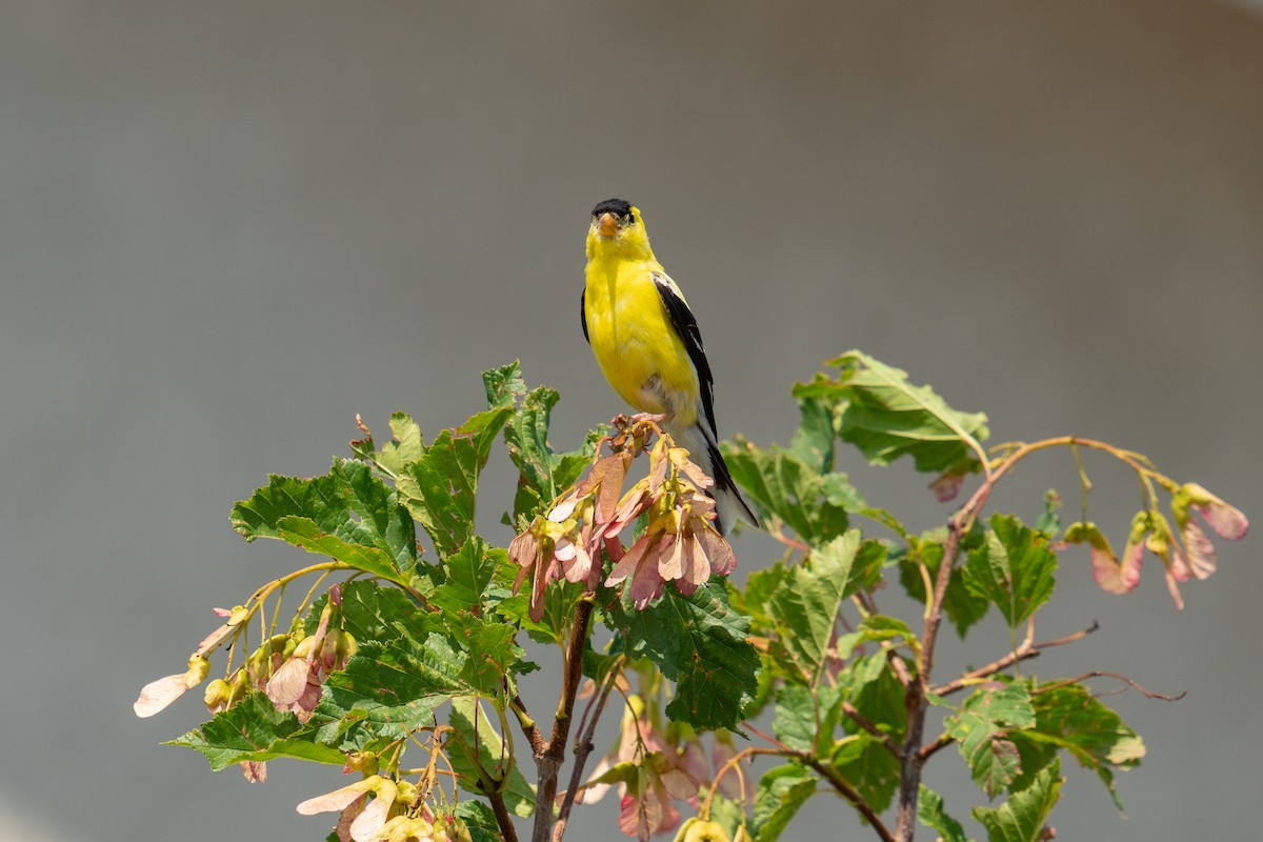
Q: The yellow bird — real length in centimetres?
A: around 11.5 centimeters
